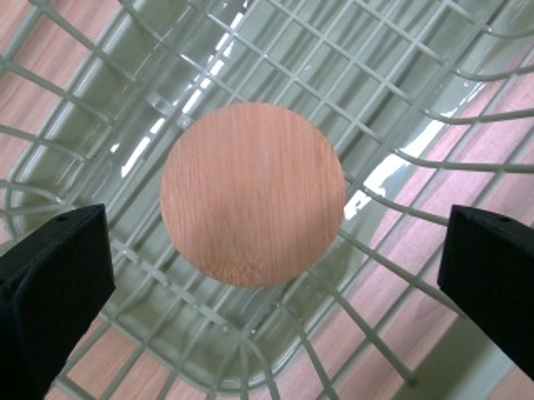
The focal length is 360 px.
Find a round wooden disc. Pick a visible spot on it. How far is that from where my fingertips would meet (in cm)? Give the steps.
Where the fingertips would meet: at (269, 224), depth ≈ 11.4 cm
Round wooden disc: at (252, 187), depth ≈ 13.3 cm
Ahead = object depth - fingertip depth = 13.3 - 11.4 = 1.9 cm
Right of the fingertips ≈ -0.4 cm
Down from the fingertips ≈ -1.2 cm
Straight-line distance = sqrt(ahead^2 + right^2 + down^2) = sqrt(1.9^2 + (-0.4)^2 + (-1.2)^2) = 2.3 cm
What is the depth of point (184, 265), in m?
0.241
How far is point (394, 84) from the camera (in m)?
0.242
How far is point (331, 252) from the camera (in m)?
0.242
